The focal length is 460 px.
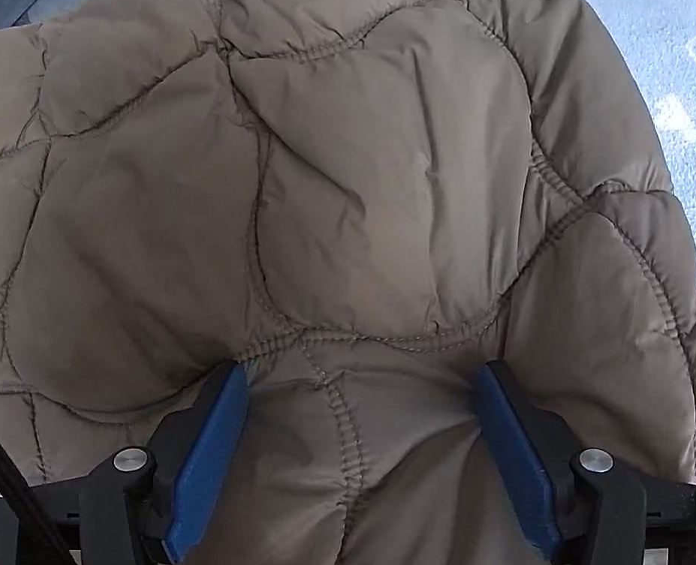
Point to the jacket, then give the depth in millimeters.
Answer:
(332, 145), 122 millimeters

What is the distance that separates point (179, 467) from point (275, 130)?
0.308 ft

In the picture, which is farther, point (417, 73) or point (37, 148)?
point (37, 148)

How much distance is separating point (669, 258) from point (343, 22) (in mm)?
123

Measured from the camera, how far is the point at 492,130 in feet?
0.410

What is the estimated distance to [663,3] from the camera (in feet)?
0.770

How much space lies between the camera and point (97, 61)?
0.143 m

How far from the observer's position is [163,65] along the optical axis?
137 millimetres

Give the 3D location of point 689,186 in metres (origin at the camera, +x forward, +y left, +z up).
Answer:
(0.179, -0.170, 0.045)

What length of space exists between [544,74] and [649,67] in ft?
0.528

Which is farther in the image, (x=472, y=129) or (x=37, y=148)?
(x=37, y=148)

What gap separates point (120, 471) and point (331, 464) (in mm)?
60

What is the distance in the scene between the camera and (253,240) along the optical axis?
0.134m

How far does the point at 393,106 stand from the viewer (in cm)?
12.1

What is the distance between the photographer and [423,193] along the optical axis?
0.396ft

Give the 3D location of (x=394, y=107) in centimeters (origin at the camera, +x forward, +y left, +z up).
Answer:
(12.1, -1.3, 4.8)

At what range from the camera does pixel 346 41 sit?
130 millimetres
